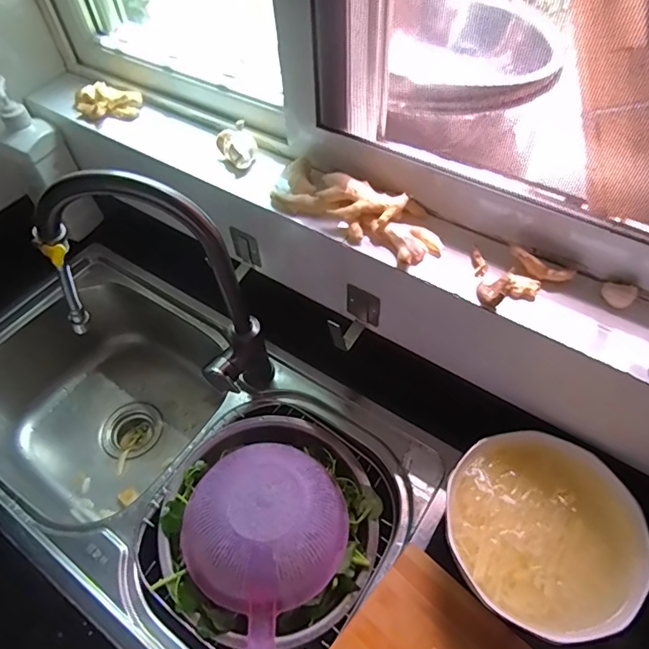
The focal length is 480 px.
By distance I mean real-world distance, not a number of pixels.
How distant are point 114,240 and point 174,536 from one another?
58.2cm

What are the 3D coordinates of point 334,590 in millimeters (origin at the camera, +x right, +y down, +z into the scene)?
(13, 338, 613)

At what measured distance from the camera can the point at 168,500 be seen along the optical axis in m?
0.64

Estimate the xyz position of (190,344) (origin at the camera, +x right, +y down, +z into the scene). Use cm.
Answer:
(-26.5, 4.0, 95.4)

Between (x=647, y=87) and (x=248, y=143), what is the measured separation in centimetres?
45.0

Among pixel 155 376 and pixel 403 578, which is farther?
pixel 155 376

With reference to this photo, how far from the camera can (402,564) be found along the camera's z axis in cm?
56.1

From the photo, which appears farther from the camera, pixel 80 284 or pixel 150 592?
pixel 80 284

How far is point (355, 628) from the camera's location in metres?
0.52

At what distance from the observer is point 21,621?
0.55 m

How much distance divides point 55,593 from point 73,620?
3.9 centimetres

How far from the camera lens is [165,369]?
37.47 inches

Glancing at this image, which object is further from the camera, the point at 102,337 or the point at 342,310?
the point at 102,337

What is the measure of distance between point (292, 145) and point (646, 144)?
41.3 centimetres

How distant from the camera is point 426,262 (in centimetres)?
55.2

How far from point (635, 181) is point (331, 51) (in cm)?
35.4

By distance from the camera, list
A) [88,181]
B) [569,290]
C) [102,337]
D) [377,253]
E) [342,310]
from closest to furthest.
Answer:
1. [88,181]
2. [569,290]
3. [377,253]
4. [342,310]
5. [102,337]

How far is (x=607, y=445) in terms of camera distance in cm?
58.7

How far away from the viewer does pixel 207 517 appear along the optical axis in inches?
22.30

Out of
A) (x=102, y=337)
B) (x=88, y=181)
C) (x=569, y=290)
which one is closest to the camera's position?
(x=88, y=181)

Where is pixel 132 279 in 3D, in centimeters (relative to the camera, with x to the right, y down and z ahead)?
(-36.4, -8.6, 91.7)

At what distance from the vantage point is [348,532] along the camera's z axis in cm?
62.5

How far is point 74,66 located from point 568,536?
1.01 m
